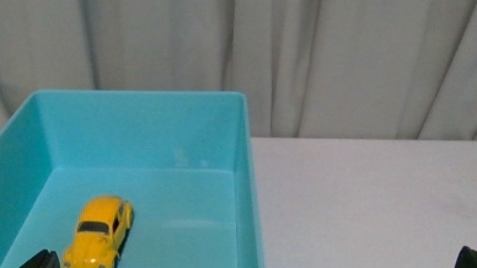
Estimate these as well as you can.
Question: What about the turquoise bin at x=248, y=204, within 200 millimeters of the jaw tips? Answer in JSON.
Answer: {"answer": false}

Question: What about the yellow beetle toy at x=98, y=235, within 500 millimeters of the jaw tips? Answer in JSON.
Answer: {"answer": true}

